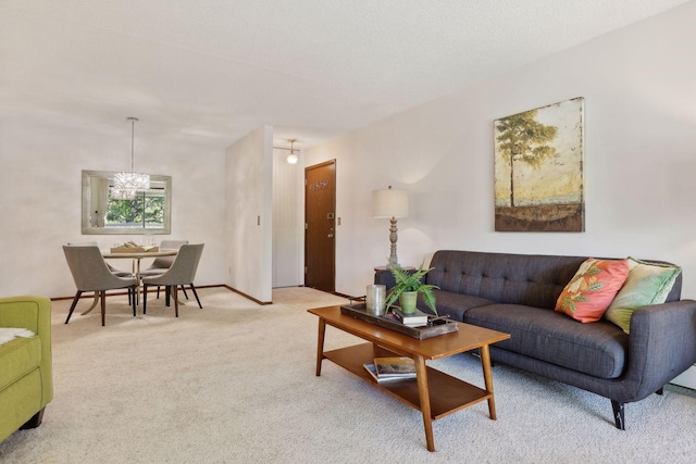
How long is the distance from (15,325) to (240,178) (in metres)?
4.01

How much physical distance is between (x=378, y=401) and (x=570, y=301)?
1.27 m

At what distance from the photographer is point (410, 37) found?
8.73 feet

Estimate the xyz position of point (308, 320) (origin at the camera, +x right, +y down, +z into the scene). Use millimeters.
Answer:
(-418, 928, 3998)

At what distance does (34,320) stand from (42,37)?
80.8 inches

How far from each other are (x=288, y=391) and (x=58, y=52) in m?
3.01

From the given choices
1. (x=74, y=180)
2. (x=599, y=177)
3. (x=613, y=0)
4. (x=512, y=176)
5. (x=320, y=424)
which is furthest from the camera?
(x=74, y=180)

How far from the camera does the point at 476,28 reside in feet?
8.34

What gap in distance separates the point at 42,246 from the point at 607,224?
633 centimetres

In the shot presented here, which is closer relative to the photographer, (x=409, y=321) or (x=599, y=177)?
(x=409, y=321)

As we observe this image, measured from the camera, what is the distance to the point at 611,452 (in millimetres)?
1637

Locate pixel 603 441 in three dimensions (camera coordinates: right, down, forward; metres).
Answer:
(1.16, 0.95, 1.72)

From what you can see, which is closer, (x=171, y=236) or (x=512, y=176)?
(x=512, y=176)

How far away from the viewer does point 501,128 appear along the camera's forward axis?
10.6 feet

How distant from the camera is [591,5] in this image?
229 centimetres

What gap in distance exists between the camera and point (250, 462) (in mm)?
1562

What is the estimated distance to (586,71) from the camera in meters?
2.72

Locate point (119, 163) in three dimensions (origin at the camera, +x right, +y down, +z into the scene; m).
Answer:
(-3.30, -0.99, 5.47)

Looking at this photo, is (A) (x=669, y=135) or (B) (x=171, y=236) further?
(B) (x=171, y=236)

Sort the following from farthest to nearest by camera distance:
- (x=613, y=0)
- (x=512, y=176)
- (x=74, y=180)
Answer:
(x=74, y=180) → (x=512, y=176) → (x=613, y=0)

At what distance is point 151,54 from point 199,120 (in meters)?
1.75

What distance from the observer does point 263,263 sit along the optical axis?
4.81 metres

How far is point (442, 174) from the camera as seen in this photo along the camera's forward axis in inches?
150
